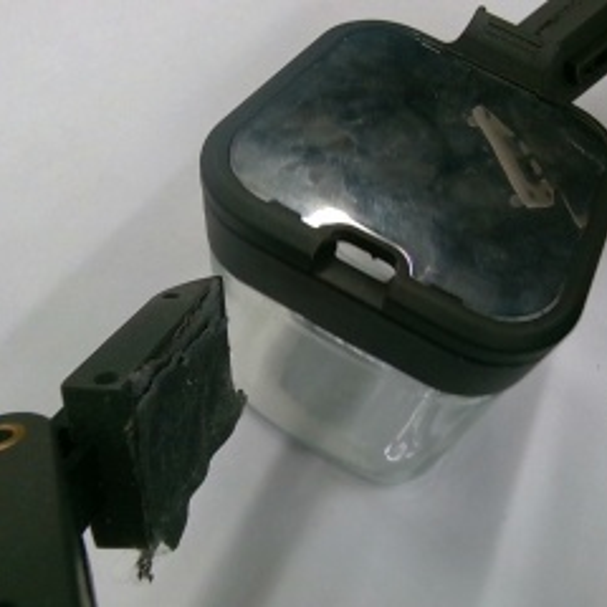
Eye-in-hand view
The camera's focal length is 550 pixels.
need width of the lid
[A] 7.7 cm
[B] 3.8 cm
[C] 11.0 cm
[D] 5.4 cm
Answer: A
